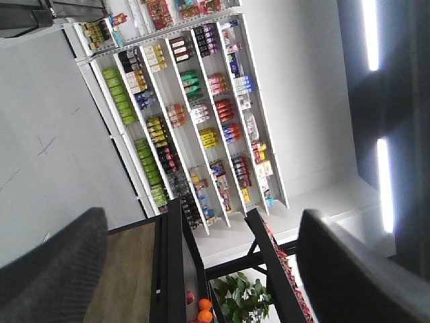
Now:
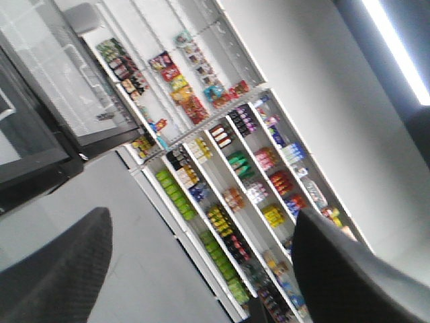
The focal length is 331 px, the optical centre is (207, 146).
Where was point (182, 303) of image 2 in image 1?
[107, 195]
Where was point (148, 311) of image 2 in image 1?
[74, 194]
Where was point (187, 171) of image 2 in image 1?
[136, 77]
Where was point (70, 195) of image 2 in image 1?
[10, 64]
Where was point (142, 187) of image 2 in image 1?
[86, 79]
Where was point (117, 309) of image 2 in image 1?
[45, 185]
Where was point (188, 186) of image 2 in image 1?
[135, 91]
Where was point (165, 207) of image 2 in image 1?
[107, 106]
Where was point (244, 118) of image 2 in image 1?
[208, 37]
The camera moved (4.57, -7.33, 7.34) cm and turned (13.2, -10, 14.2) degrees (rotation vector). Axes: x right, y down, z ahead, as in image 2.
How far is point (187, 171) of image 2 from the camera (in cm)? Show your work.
Same point in image 1: (136, 77)
Lens distortion: small
With the camera's turn undone = (136, 77) rotated by (-13.2, 10, -14.2) degrees = (190, 166)
Shift in y = 166 - 171 = -5 px, too small to triangulate
Estimated depth ≈ 397.7 cm
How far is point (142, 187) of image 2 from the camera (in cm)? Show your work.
Same point in image 1: (86, 79)
Lens distortion: small
With the camera's turn undone = (86, 79) rotated by (-13.2, 10, -14.2) degrees = (146, 180)
Shift in y = 180 - 187 = -7 px, too small to triangulate
Estimated depth ≈ 389.0 cm
